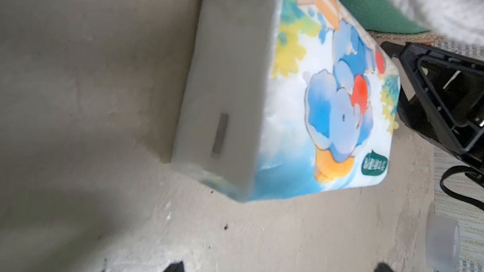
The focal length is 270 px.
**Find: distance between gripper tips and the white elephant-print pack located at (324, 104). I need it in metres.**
0.058

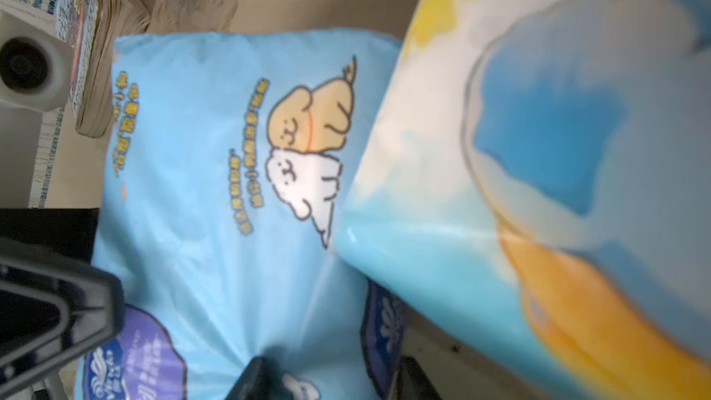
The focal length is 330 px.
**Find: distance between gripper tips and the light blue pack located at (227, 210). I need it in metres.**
0.056

